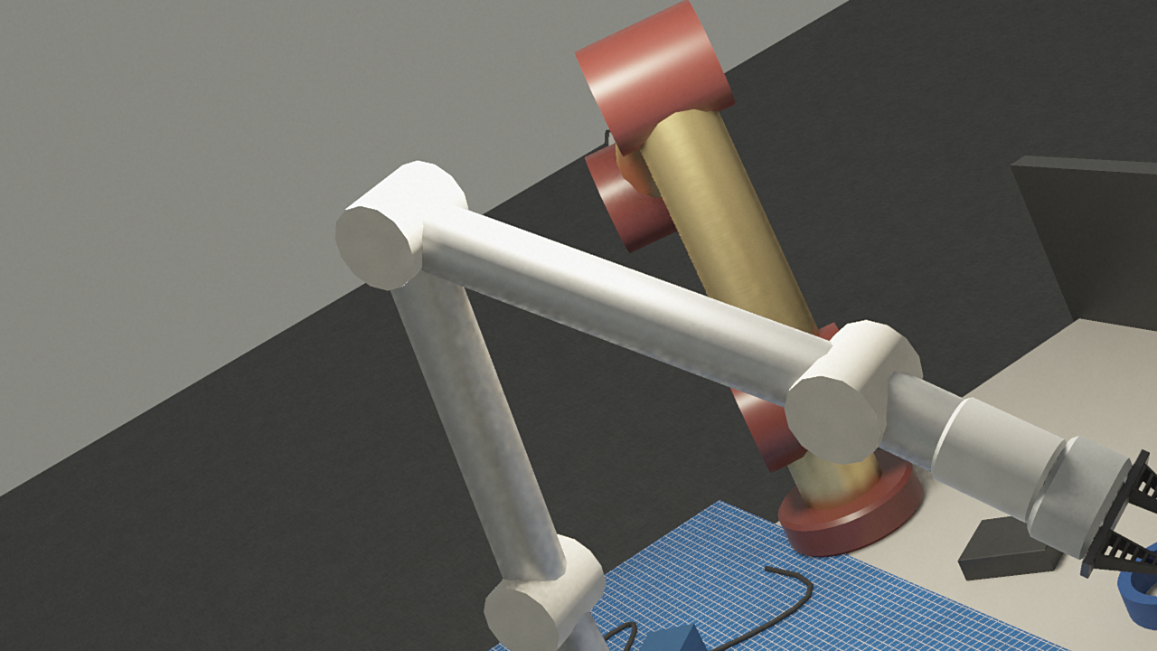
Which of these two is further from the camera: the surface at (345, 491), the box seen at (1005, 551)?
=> surface at (345, 491)
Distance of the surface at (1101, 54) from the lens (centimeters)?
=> 500
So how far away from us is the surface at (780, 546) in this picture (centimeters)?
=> 192
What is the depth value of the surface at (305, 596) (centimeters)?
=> 409
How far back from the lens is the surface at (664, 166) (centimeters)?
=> 179
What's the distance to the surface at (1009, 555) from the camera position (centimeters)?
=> 167
